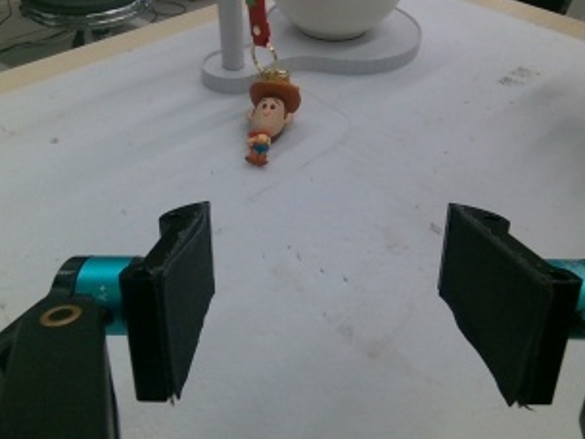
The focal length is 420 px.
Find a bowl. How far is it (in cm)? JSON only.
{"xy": [336, 6], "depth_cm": 36.8}
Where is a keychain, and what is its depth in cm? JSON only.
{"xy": [267, 117], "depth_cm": 30.8}
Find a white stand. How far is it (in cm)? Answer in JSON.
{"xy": [332, 56], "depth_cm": 39.2}
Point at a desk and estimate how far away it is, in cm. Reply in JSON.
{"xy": [23, 192], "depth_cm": 27.5}
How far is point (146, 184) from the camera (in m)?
0.284
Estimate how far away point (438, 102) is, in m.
0.369
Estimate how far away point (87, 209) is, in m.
0.266
